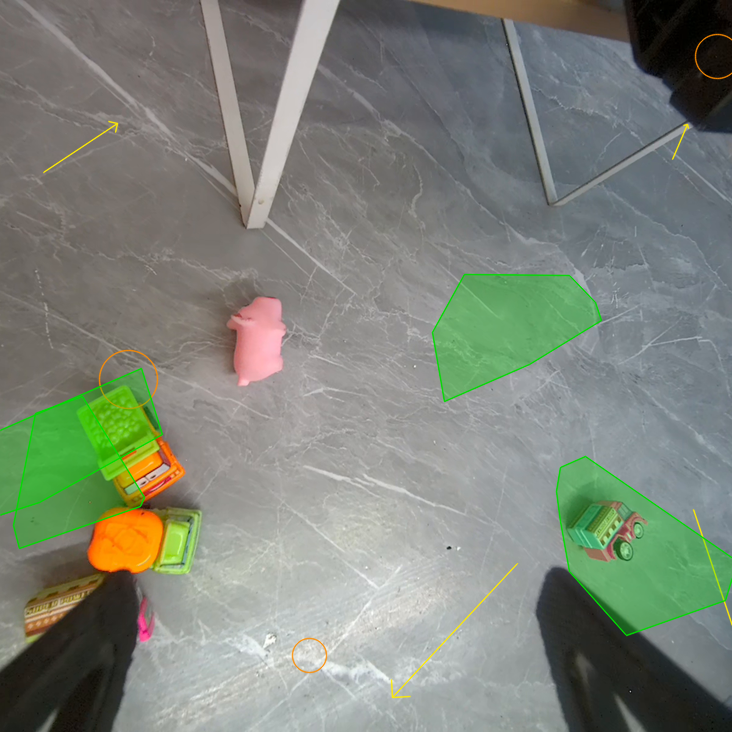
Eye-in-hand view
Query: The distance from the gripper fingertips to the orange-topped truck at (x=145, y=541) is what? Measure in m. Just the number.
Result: 0.131
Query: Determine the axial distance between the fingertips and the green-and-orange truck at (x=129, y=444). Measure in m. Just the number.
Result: 0.098
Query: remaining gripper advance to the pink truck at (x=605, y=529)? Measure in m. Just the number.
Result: 0.156
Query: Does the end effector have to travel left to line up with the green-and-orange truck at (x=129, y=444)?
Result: yes
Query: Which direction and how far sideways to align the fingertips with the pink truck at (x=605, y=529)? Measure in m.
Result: right 0.199
